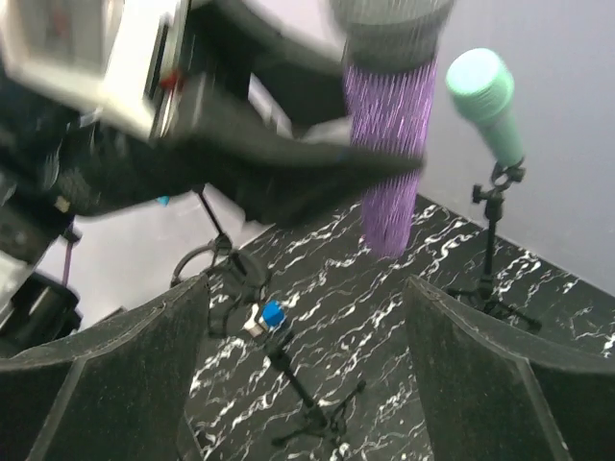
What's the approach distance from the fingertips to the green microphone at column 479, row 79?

18.4 cm

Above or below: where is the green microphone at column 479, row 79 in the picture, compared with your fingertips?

above

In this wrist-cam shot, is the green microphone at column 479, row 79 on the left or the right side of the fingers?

right

